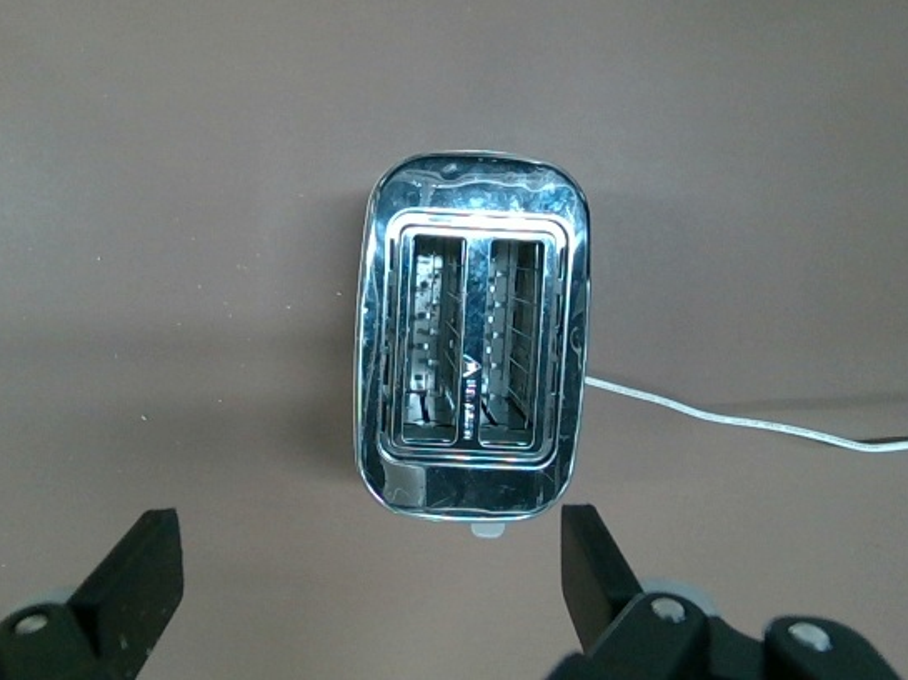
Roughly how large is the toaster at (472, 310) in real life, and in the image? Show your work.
Actual span ≈ 24.9 cm
Edge pixels: (463, 520), (479, 152)
Span in pixels = √((479 − 463)² + (520 − 152)²) = 368 px
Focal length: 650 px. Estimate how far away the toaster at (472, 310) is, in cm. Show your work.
Distance from the camera = focal length × actual span ÷ span in pixels = 650 × 24.9 ÷ 368 = 44.0 cm
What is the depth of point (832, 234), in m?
0.617
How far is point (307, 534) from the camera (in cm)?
62.0
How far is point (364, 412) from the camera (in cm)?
43.2
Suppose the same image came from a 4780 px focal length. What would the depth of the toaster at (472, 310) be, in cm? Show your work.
Distance from the camera = focal length × actual span ÷ span in pixels = 4780 × 24.9 ÷ 368 = 323.4 cm
